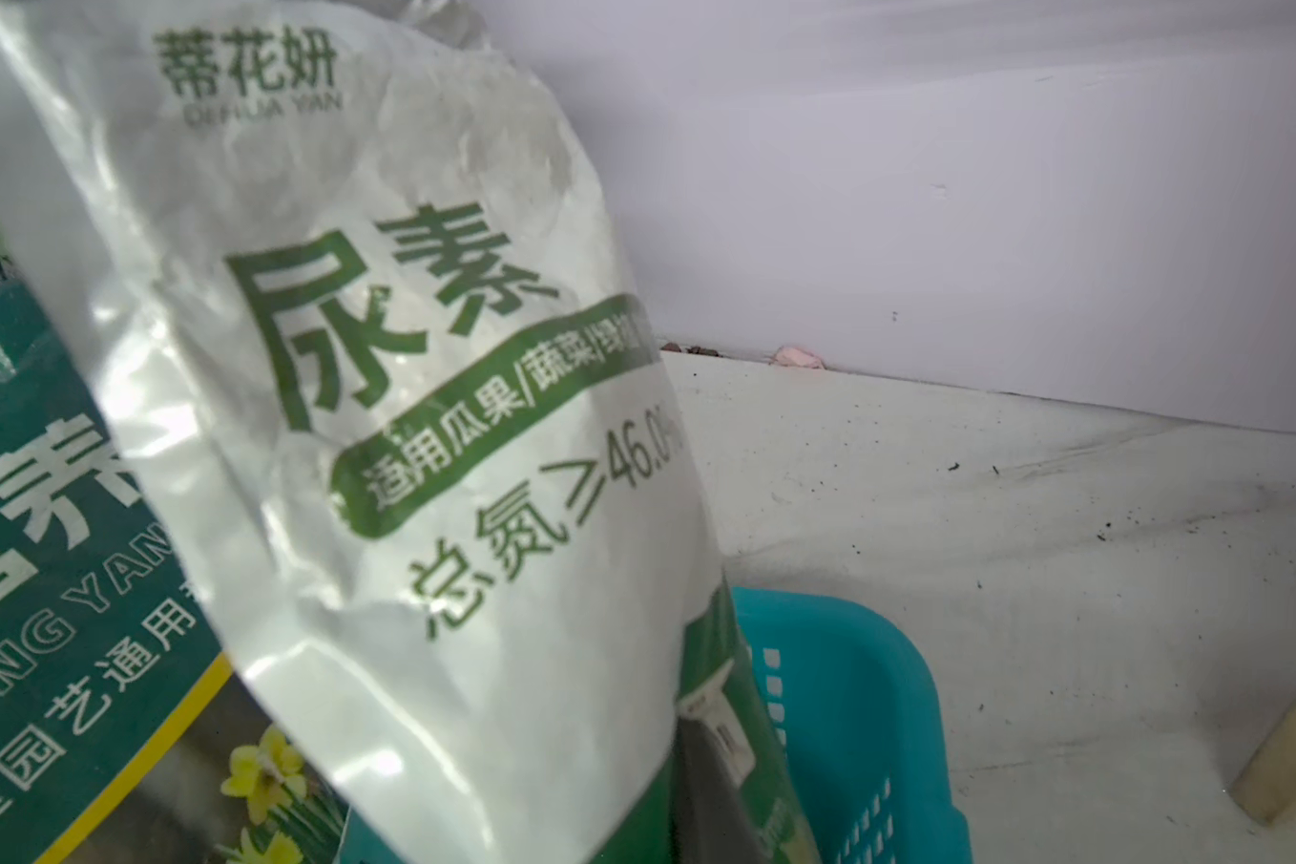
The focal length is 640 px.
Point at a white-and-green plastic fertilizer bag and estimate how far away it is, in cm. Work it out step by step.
Pixel: (298, 206)
Edge pixels: (169, 532), (625, 276)
Apparent size = sqrt((625 - 169)^2 + (532 - 276)^2) = 523 px
Physical size ≈ 6.2 cm
Distance = focal length * physical size / apparent size = 640 * 6.2 / 523 = 7.6 cm
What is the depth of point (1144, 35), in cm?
29.6
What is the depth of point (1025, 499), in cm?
37.1
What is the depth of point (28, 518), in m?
0.179
